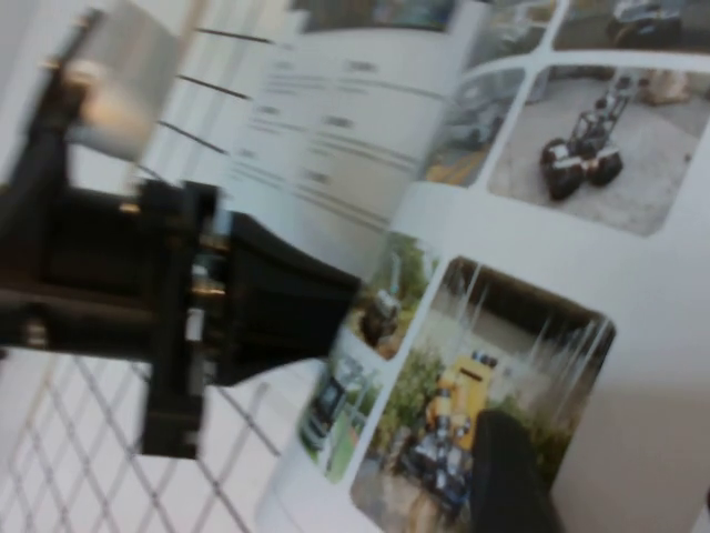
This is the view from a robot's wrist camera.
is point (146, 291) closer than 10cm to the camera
No

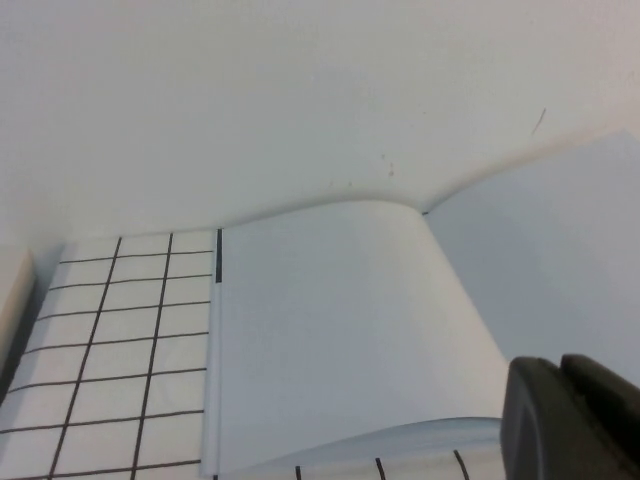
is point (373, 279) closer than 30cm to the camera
No

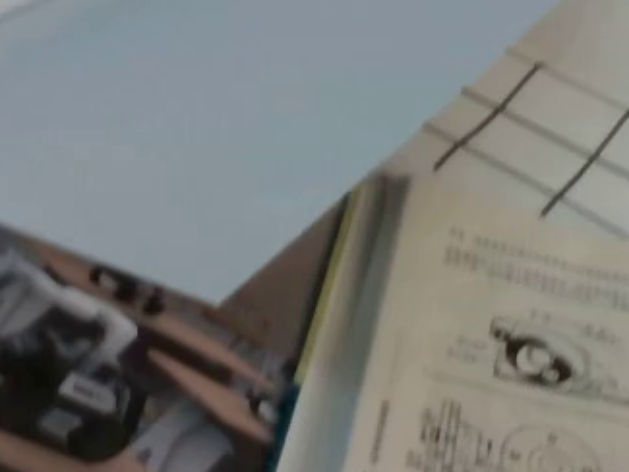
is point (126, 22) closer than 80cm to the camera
Yes

